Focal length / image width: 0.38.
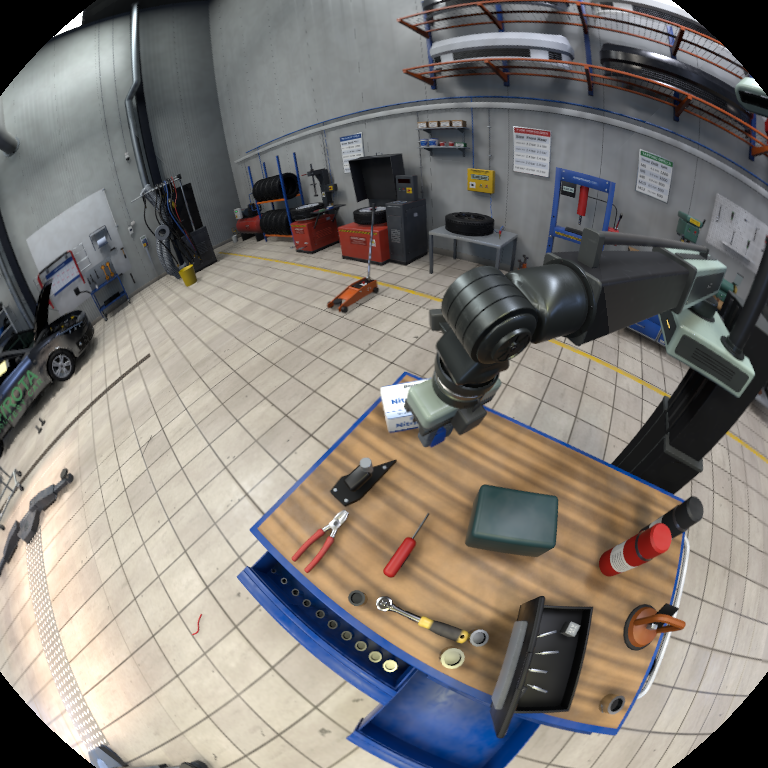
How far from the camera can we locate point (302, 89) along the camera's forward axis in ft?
10.567

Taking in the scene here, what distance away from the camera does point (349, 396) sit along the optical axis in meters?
2.187

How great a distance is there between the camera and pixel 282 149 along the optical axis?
452.9cm

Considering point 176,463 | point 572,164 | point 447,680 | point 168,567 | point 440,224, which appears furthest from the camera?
point 440,224

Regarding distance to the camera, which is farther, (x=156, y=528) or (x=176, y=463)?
(x=176, y=463)

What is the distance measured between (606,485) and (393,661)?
691 millimetres

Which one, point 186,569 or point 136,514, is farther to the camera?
point 136,514

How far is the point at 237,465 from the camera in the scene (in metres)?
1.798

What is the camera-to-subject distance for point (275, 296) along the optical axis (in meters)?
3.631

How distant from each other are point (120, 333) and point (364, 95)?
19.535ft

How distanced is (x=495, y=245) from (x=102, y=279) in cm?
838.5

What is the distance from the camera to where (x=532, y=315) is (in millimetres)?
200

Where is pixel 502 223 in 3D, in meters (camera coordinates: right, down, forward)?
(1.587, -2.149, 3.239)

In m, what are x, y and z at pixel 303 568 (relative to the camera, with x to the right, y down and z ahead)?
(-0.178, 0.408, 0.533)

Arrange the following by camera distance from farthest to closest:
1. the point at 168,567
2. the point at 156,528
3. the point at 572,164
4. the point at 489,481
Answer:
the point at 572,164 → the point at 156,528 → the point at 168,567 → the point at 489,481

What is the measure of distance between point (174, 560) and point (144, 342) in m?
3.576

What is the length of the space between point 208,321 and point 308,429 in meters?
2.630

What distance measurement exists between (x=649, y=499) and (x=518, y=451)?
17.40 inches

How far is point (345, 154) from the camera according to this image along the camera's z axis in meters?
3.870

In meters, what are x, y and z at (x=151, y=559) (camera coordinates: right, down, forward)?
(-1.572, 1.187, 1.245)

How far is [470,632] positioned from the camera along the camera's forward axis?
395 mm

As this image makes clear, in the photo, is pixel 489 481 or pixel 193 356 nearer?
pixel 489 481

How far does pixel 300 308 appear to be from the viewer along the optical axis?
10.764ft
